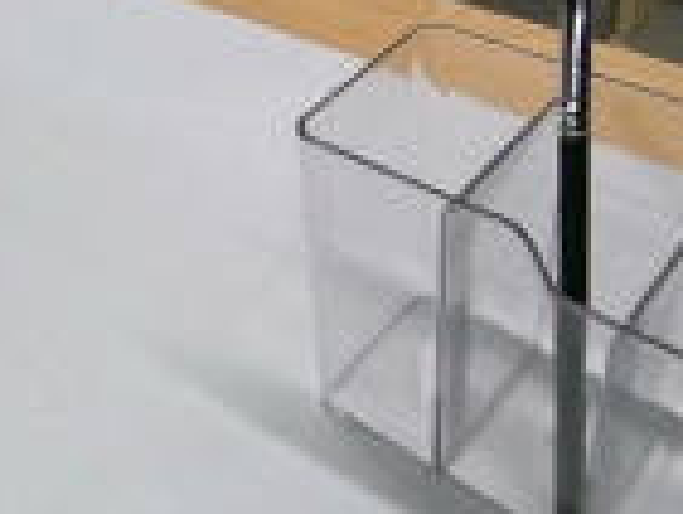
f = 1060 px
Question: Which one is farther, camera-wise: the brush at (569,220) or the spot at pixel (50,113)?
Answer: The spot at pixel (50,113)

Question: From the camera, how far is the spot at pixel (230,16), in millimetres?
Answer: 487 millimetres

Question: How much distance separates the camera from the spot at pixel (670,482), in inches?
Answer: 9.6 inches

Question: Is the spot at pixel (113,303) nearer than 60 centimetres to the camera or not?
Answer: Yes

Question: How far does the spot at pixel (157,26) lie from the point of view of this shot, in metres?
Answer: 0.485 metres

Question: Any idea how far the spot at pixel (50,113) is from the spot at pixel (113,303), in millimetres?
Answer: 122 millimetres

